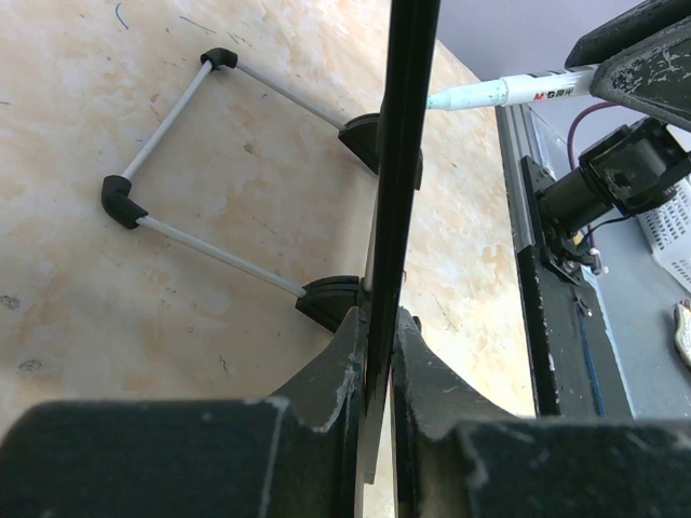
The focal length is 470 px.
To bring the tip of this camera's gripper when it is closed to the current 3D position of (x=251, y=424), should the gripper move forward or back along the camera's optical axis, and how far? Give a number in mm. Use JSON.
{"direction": "back", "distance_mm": 113}

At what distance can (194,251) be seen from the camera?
0.742 ft

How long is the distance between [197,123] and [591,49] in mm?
204

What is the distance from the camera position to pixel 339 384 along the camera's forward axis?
0.089 m

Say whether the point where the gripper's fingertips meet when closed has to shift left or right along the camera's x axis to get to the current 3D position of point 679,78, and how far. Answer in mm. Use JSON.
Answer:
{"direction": "right", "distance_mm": 110}

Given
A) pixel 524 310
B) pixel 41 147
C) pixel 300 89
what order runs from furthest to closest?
1. pixel 524 310
2. pixel 300 89
3. pixel 41 147

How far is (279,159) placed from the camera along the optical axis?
0.298 m

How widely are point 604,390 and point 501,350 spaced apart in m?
0.137

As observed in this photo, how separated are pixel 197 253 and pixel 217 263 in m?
0.011

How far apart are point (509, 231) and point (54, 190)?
15.52 inches

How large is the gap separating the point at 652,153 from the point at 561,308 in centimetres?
17.5

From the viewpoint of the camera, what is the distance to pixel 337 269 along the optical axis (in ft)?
0.919

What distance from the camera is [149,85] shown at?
26.2cm

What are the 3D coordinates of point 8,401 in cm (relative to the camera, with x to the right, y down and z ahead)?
(-10.7, 4.6, 15.5)

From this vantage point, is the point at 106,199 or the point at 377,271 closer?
the point at 377,271

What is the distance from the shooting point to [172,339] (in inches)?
7.77

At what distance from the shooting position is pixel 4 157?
0.194m

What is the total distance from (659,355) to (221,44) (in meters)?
0.590

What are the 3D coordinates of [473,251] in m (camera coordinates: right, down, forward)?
(0.111, -0.006, 0.398)

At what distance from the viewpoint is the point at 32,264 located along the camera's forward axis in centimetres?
18.0

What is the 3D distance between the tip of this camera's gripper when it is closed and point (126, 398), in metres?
0.100

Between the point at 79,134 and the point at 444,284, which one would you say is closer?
the point at 79,134

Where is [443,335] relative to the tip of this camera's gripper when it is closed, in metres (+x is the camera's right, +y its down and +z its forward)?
(0.056, 0.032, 0.163)

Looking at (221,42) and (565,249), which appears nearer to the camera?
(221,42)

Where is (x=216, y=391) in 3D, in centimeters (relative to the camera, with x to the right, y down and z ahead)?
(-5.3, 5.5, 19.8)

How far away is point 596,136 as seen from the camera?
2.570 feet

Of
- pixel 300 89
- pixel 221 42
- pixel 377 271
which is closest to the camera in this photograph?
pixel 377 271
